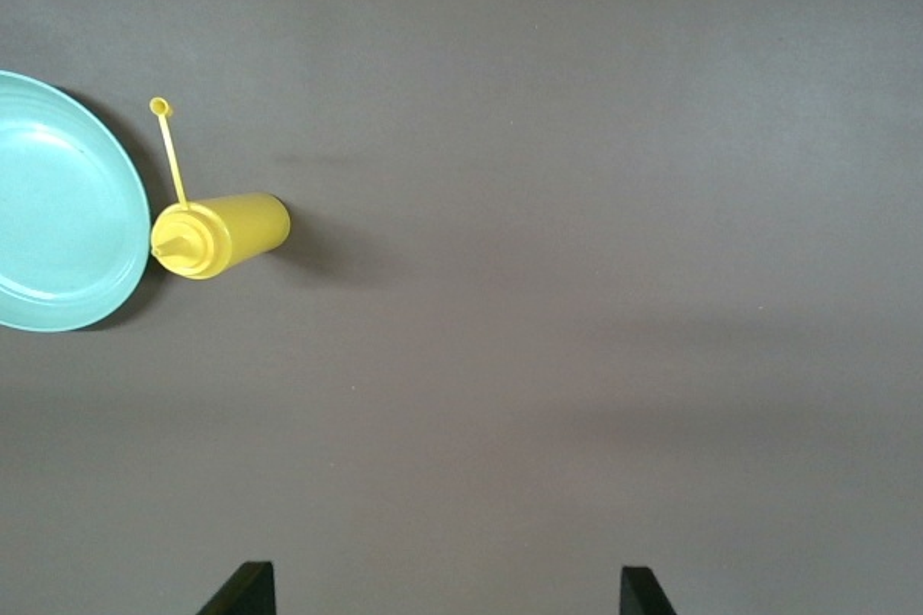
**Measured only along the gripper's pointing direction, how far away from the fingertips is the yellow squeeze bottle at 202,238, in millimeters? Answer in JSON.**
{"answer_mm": 204}

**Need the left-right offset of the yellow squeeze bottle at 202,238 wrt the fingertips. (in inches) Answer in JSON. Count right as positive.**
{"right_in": -6.3}

